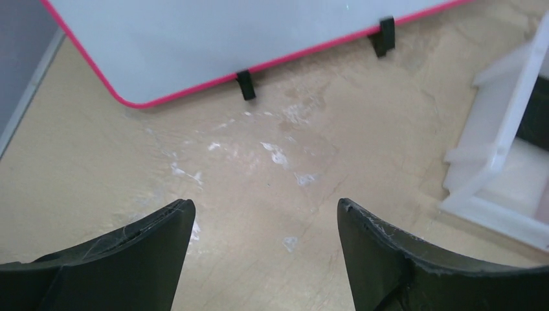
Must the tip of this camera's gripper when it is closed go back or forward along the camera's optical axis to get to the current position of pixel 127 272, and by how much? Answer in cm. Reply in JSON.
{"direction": "back", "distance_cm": 6.7}

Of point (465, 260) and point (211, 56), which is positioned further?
point (211, 56)

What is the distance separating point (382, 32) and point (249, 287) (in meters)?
0.30

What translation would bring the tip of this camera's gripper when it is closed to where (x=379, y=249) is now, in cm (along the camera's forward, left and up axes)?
(-6.0, -4.0, -0.4)

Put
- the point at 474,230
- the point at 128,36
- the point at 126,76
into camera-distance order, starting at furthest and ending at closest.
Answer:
1. the point at 474,230
2. the point at 126,76
3. the point at 128,36

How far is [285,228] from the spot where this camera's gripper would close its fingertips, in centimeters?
16.0

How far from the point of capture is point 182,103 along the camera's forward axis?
0.31 m

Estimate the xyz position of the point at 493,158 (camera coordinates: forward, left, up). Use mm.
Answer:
(220, -172, 0)

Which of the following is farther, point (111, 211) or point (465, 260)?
point (111, 211)

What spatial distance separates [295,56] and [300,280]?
0.768ft

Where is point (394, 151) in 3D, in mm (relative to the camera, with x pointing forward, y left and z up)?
(301, -125, 8)

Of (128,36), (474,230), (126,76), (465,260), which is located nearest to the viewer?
(465,260)

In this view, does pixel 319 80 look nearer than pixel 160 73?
No

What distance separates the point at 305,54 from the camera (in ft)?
0.93

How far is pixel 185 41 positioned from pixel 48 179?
226 mm

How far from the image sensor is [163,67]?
10.62 inches

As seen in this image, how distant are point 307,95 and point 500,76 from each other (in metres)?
0.18

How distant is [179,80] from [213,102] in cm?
4.5

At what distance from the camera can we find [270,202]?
0.30 meters

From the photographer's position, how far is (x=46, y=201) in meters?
0.31

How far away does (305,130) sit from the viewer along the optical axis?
30.5 cm

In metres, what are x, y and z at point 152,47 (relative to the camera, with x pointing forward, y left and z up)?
(0.258, 0.118, 0.103)

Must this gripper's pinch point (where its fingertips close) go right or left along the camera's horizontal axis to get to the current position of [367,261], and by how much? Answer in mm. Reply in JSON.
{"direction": "right", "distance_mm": 40}

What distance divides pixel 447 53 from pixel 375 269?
306 mm

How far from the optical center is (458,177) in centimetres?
26.5

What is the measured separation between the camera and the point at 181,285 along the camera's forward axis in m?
0.30

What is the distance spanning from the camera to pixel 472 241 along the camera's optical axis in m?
0.29
